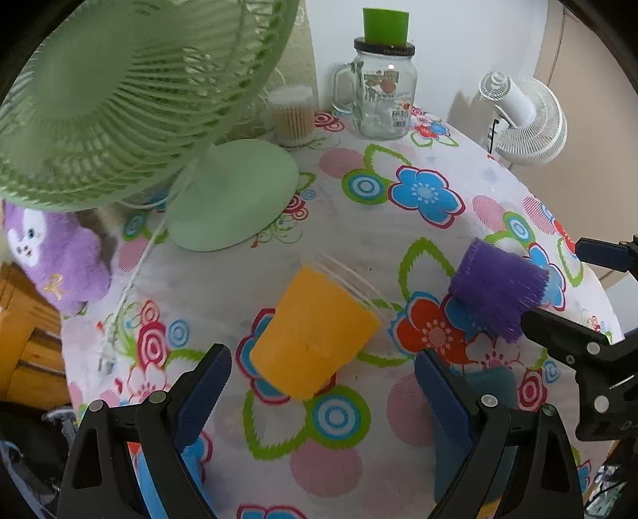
What's the range from the camera to the spot at pixel (190, 457)?
=> about 6 inches
When you look at this picture and think about how far things are from the camera, which would you say is nearer, the orange cup seen at (314, 333) or the spot at pixel (382, 326)?
=> the orange cup seen at (314, 333)
between the spot at pixel (378, 439) and the spot at pixel (433, 239) which is further from camera
=> the spot at pixel (433, 239)
Based on this photo, what's the distance between the orange cup seen at (314, 333) and the spot at pixel (190, 457)?
=> about 6 inches
Does the spot at pixel (486, 206) sit beyond the 5 inches mark from the camera? (Y/N)
=> Y
